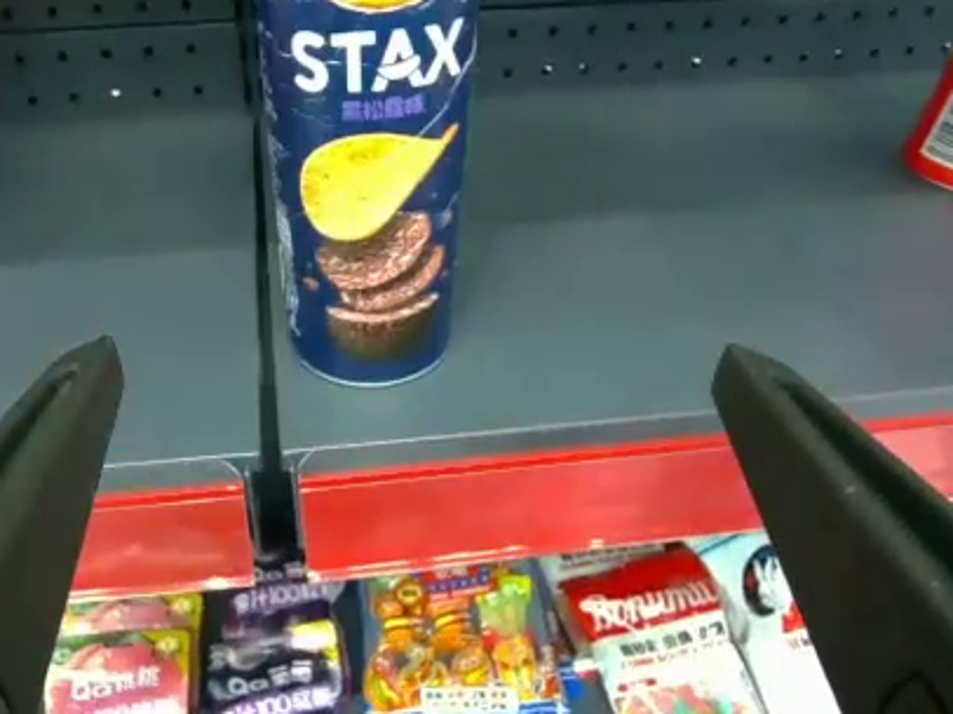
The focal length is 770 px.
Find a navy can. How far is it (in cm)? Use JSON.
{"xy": [362, 27], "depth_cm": 20.3}
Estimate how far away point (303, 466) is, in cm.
26.9
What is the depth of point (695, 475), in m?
0.282
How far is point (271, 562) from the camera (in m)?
0.277
